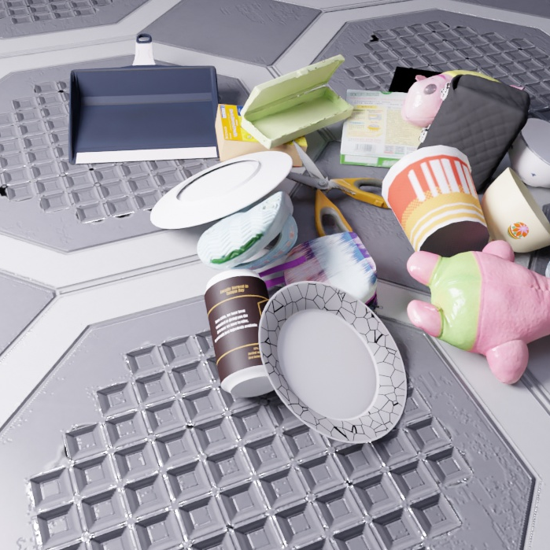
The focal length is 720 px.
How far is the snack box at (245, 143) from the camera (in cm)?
110.7
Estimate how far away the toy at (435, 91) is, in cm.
114.9
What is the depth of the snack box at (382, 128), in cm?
116.0
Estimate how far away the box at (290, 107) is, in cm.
109.5
